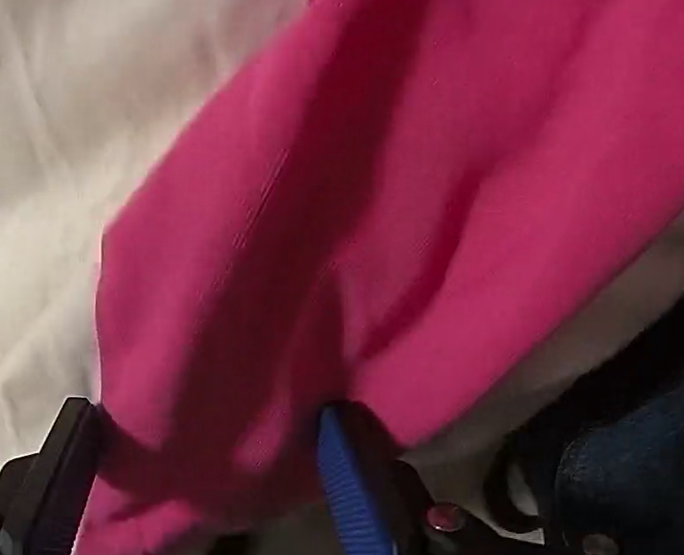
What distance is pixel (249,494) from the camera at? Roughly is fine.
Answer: Its depth is about 124 mm.
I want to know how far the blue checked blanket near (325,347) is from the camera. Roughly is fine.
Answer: I can't tell, because I don't see any blue checked blanket.
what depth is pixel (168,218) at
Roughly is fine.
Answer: I'd estimate 99 mm.
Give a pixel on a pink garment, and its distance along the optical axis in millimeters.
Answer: (471,137), 99 mm
